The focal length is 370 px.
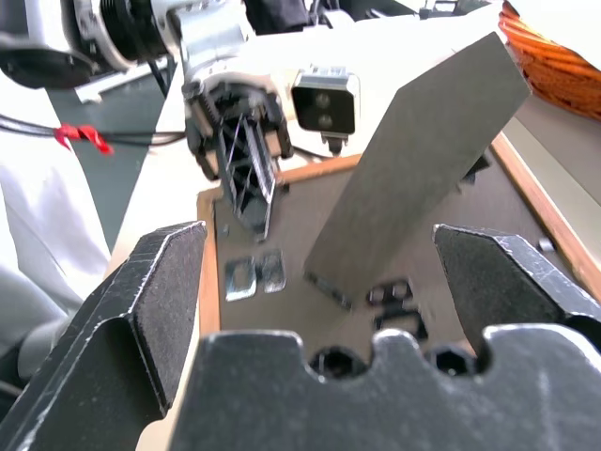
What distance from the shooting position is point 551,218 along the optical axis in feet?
0.825

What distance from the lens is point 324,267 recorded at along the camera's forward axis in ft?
0.715

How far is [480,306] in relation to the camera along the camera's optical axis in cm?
8.2

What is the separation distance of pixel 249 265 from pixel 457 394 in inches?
7.98

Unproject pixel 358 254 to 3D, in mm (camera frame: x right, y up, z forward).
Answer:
(35, -16, 205)

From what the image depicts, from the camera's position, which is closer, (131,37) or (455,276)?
(455,276)

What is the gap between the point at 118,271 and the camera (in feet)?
0.227

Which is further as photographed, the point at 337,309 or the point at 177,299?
the point at 337,309

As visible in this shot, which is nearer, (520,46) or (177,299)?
(177,299)

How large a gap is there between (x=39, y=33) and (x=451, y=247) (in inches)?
10.52

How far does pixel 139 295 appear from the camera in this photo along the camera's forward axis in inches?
2.44

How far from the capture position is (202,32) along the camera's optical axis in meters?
0.239

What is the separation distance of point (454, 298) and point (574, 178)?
10.98 inches

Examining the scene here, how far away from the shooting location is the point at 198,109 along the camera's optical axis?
8.53 inches

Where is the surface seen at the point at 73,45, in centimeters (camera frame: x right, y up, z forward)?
(-14.8, 12.0, 24.4)

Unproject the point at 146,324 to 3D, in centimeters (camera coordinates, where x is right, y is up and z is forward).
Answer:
(-2.5, -1.7, 6.3)

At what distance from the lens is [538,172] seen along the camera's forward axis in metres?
0.309

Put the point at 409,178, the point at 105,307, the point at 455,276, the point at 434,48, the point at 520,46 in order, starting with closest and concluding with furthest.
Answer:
the point at 105,307
the point at 455,276
the point at 409,178
the point at 520,46
the point at 434,48

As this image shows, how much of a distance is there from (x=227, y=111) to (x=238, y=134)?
1.7 centimetres

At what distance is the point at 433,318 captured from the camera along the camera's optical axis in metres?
0.203

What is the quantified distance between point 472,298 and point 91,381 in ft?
0.258

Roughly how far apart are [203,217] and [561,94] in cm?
36.3

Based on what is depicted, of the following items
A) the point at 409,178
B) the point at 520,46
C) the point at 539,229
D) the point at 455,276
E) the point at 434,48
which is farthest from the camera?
the point at 434,48
